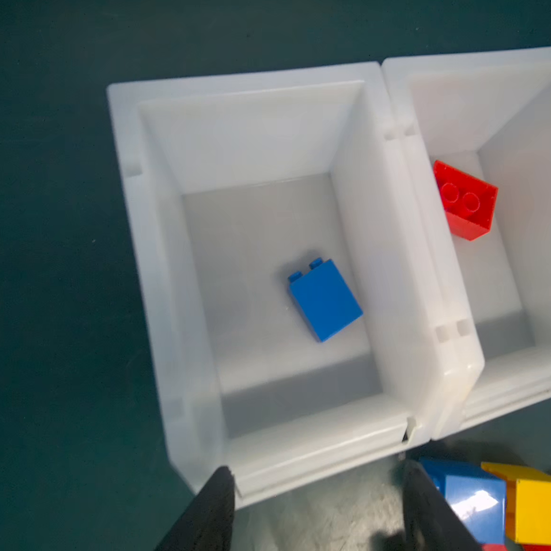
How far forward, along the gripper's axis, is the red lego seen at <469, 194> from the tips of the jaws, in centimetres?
Estimated 15.2cm.

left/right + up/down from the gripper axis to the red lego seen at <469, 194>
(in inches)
Move 4.1in right and 1.6in up.

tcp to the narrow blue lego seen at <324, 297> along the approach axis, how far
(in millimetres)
107mm ahead.

